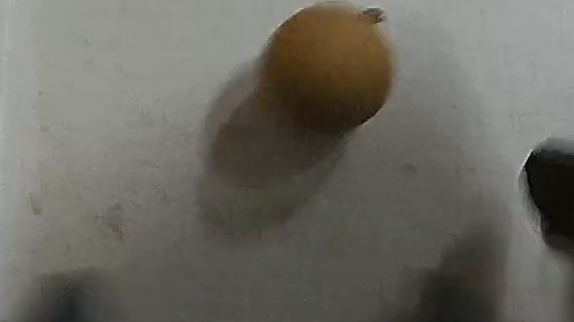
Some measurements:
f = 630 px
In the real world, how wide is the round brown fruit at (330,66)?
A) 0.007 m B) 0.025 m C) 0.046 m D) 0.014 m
B

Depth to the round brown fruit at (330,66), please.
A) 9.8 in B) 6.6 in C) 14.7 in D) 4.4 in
D

